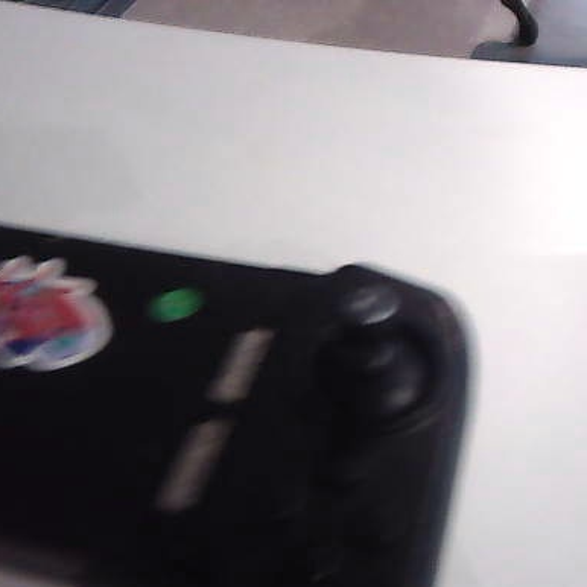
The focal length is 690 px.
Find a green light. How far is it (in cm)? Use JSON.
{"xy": [175, 304], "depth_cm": 16.8}
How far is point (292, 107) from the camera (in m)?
0.262
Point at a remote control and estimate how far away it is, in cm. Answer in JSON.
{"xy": [222, 437], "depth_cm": 14.4}
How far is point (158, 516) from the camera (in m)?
0.137
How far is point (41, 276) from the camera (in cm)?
17.6
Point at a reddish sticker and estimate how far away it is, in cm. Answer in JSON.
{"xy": [12, 315], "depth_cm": 16.8}
